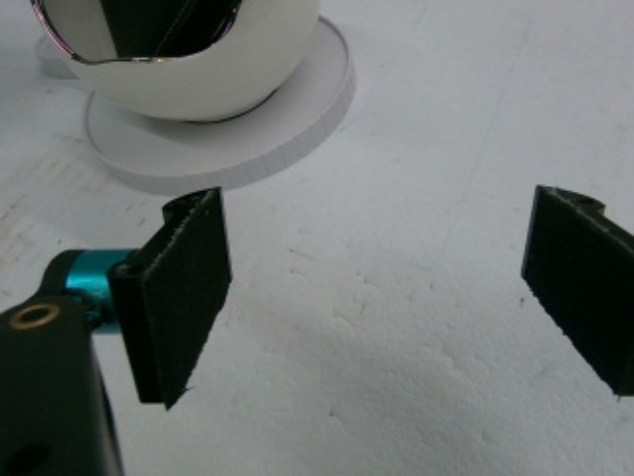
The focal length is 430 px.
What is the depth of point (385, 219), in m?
0.20
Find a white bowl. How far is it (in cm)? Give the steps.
Pixel: (211, 84)
Endpoints: (68, 60), (300, 60)
Size in pixels = 300 - 68 = 232 px
Actual size ≈ 10.4 cm
Depth = focal length × actual size / size in pixels = 430 × 10.4 / 232 = 19.3 cm
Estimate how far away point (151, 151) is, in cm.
23.2
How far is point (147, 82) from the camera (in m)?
0.19
